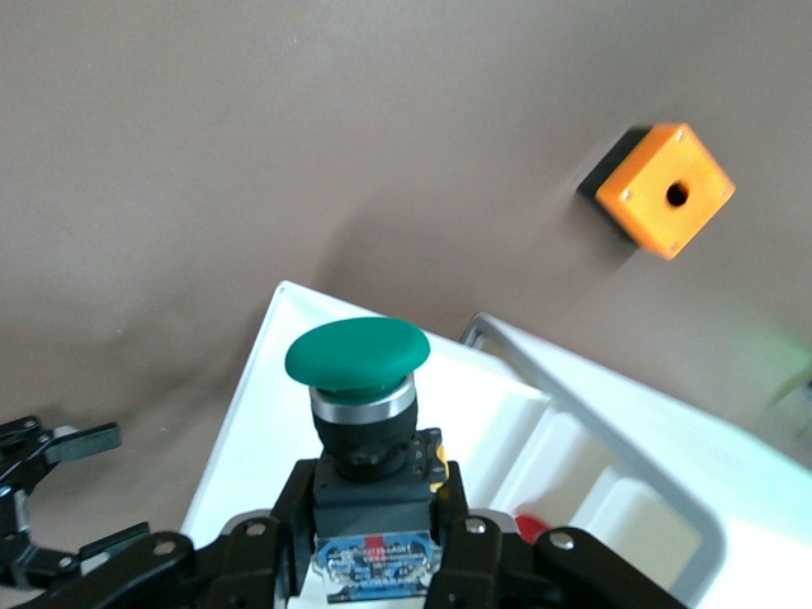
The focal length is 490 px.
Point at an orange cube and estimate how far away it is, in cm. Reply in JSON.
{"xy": [660, 190], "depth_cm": 38.0}
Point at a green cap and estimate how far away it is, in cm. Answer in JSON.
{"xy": [357, 354], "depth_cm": 12.8}
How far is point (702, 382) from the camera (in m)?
0.536
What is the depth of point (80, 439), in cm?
38.2
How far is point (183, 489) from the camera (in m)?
0.455
